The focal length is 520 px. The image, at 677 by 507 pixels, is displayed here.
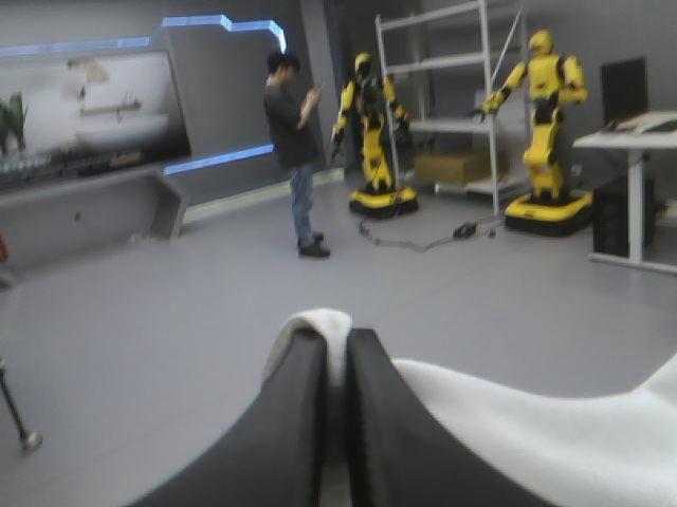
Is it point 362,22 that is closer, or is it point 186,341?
point 186,341

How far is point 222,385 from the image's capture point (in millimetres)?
2334

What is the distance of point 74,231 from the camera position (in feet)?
14.67

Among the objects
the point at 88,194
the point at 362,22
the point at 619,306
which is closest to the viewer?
the point at 619,306

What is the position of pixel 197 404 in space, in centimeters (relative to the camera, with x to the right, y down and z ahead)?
(-58.0, 75.0, 222.7)

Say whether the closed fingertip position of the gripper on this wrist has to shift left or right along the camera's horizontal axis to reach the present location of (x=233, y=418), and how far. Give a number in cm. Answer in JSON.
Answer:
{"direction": "left", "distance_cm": 40.4}

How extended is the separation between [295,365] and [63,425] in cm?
254.1

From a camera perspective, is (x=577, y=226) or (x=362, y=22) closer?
(x=577, y=226)

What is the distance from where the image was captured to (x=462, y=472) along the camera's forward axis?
0.07m

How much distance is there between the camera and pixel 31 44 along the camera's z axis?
4282 millimetres

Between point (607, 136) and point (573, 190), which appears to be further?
point (573, 190)

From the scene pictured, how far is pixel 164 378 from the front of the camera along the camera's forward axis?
2460 mm

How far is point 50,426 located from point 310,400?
8.485 feet

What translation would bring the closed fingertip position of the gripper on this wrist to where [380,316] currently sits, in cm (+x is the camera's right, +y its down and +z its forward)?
(24.1, 44.2, 265.2)

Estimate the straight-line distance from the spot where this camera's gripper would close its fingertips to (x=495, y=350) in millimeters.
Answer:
2370

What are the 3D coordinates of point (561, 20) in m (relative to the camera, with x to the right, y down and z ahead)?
(1.810, -1.658, 4.225)

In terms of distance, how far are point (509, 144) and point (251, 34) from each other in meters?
2.85

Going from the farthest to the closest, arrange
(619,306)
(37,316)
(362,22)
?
(362,22)
(37,316)
(619,306)

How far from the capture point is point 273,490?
0.199 ft

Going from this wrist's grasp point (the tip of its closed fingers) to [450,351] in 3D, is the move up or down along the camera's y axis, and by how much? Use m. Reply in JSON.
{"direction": "down", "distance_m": 0.528}

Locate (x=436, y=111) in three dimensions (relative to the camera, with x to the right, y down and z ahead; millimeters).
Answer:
(1008, -1152, 5194)

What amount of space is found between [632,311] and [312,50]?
14.995 ft

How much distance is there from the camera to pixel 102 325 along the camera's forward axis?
310.8 centimetres

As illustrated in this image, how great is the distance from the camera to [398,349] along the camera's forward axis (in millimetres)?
2427

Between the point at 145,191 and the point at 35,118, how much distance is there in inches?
40.41

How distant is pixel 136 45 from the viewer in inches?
188.02

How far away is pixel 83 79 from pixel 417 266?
3.16 m
